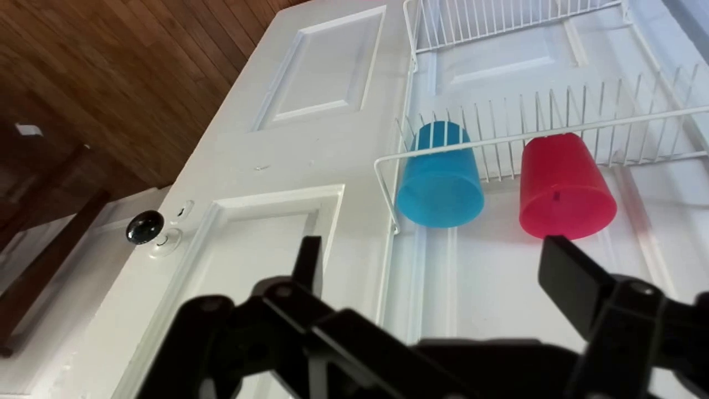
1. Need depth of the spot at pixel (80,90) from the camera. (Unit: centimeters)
Depth: 150 cm.
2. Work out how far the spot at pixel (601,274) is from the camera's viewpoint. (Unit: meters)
Roughly 0.13 m.
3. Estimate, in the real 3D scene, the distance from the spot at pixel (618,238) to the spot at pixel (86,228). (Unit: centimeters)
It's about 217 cm.
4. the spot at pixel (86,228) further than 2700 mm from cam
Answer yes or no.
no
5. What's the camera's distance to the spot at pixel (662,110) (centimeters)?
Estimated at 46 cm.
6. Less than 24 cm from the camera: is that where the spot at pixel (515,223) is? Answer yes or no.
no
